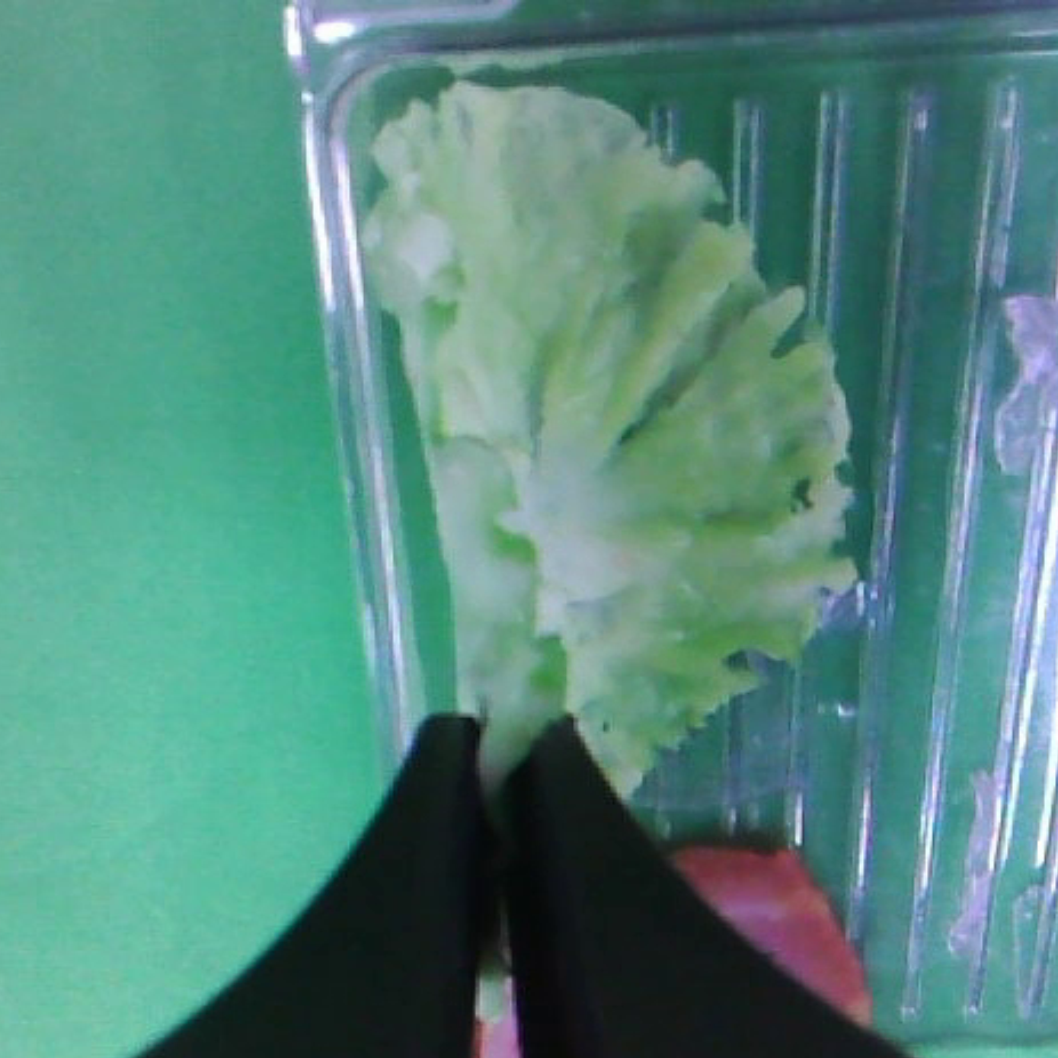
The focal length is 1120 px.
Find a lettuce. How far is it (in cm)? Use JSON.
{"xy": [634, 421], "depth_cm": 16.2}
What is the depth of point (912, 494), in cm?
17.0
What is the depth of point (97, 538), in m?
0.178
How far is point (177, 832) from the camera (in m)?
0.199
